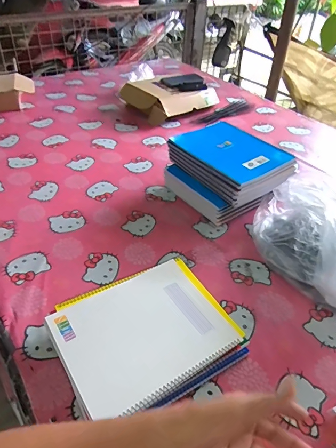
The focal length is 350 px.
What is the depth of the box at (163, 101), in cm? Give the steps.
Edge pixels: (128, 104), (215, 90)
True size ≈ 33.1 cm
Size in the image = √((215 − 128)² + (104 − 90)²) = 88 px
Depth = focal length × true size / size in the image = 350 × 33.1 / 88 = 131.6 cm
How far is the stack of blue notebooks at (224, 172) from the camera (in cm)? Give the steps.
Edge pixels: (169, 159), (296, 159)
True size ≈ 31.8 cm
Size in the image = 296 − 169 = 127 px
Depth = focal length × true size / size in the image = 350 × 31.8 / 127 = 87.6 cm
